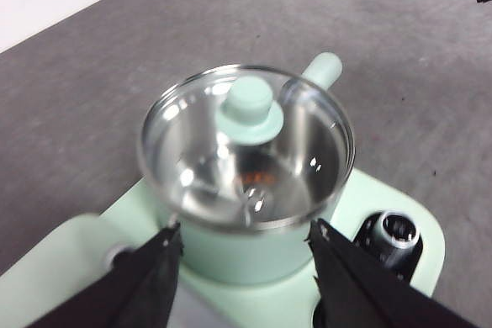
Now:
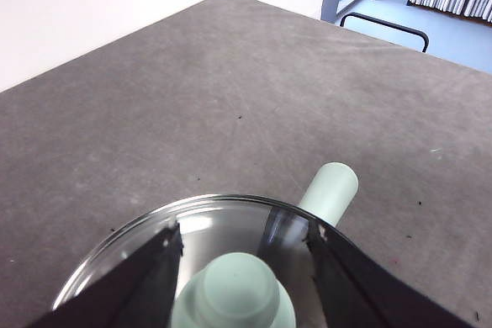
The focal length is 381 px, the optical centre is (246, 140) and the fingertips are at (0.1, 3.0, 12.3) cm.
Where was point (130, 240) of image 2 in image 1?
[186, 91]
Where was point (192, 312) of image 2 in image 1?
[225, 111]
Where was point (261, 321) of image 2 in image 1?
[263, 109]
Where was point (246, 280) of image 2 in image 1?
[256, 87]
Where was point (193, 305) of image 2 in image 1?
[226, 107]
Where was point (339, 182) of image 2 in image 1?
[327, 66]
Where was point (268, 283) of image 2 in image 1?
[268, 91]
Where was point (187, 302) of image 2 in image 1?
[223, 107]
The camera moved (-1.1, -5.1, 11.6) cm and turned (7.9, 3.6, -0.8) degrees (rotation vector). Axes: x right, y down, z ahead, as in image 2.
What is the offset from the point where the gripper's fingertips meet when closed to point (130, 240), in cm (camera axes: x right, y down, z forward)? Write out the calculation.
Same point in image 1: (186, 91)
Lens distortion: small
Corrected for the turn = (186, 91) rotated by (-7.9, -3.6, 0.8) degrees = (162, 143)
Shift in y = 143 - 240 = -97 px
Pixels from centre = 143 - 140 = 3 px
Depth = (focal length * move down - pixels from centre * move ahead) / shift = (381 * (-5.1) - 3 * 11.6) / (-97) = (-1943.1 - 34.8) / (-97) = -1977.9 / (-97) = 20.4 cm
Right of the camera = (x - centre x) * depth / focal length = (130 - 246) * 20.4 / 381 = -6.2 cm
Down from the camera = (y - centre y) * depth / focal length = (240 - 140) * 20.4 / 381 = 5.4 cm
Offset = (right, down, depth) - fingertips = (-6.2, 5.4, 20.4) - (0.1, 3.0, 12.3) = (-6.3, 2.4, 8.1) cm
Between the fingers? no
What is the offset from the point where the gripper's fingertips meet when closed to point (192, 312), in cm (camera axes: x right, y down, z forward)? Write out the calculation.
Same point in image 1: (225, 111)
Lens distortion: small
Corrected for the turn = (225, 111) rotated by (-7.9, -3.6, 0.8) degrees = (201, 163)
Shift in y = 163 - 312 = -149 px
Pixels from centre = 163 - 140 = 23 px
Depth = (focal length * move down - pixels from centre * move ahead) / shift = (381 * (-5.1) - 23 * 11.6) / (-149) = (-1943.1 - 266.8) / (-149) = -2209.9 / (-149) = 14.8 cm
Right of the camera = (x - centre x) * depth / focal length = (192 - 246) * 14.8 / 381 = -2.1 cm
Down from the camera = (y - centre y) * depth / focal length = (312 - 140) * 14.8 / 381 = 6.7 cm
Offset = (right, down, depth) - fingertips = (-2.1, 6.7, 14.8) - (0.1, 3.0, 12.3) = (-2.2, 3.7, 2.5) cm
Between the fingers? no
